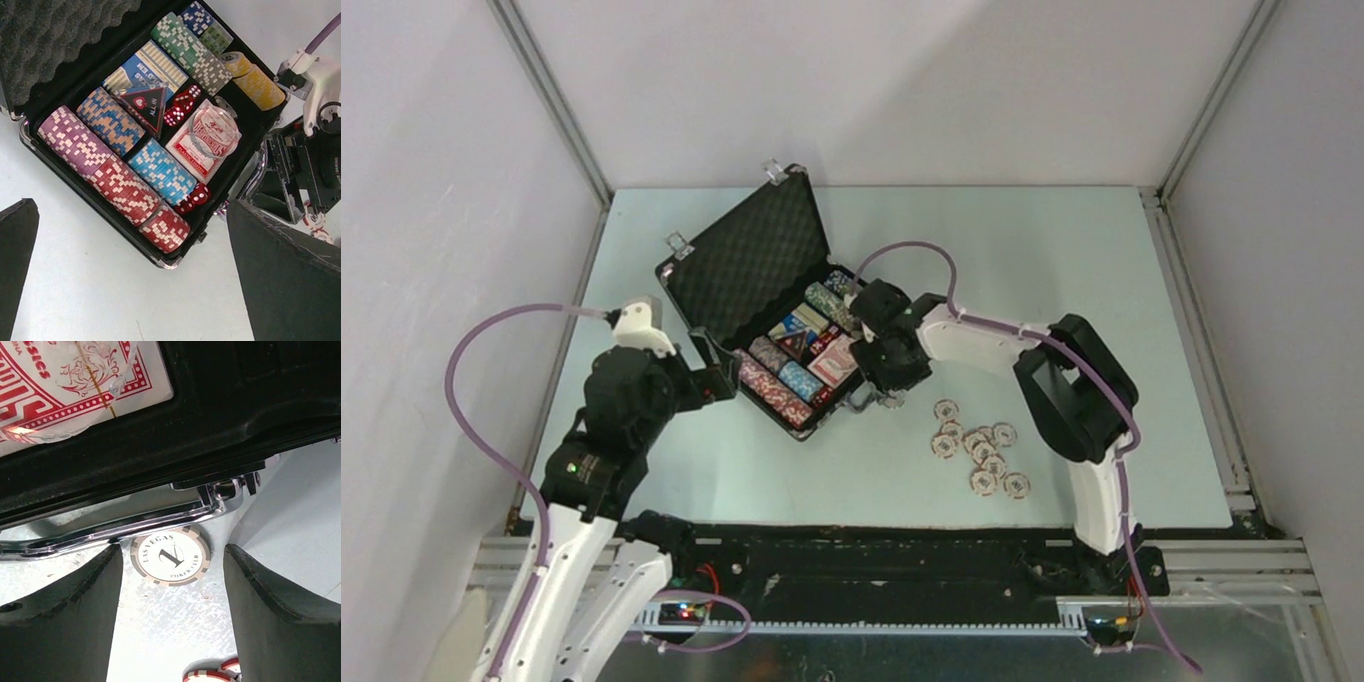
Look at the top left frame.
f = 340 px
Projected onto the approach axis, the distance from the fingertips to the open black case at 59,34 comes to 19.3 cm.
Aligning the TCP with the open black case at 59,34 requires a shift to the left.
